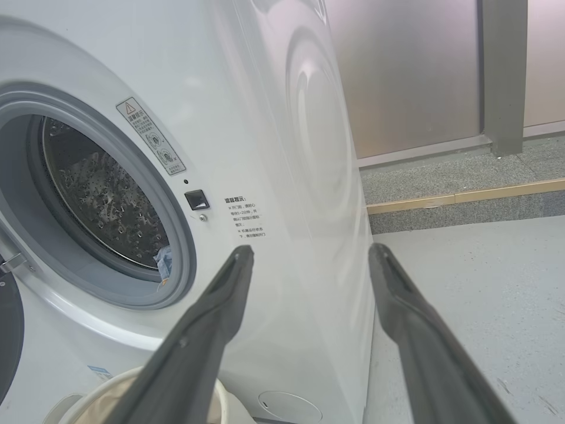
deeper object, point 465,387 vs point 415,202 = point 415,202
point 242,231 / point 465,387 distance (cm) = 26.9
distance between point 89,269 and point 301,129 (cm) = 44.4
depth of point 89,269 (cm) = 53.0
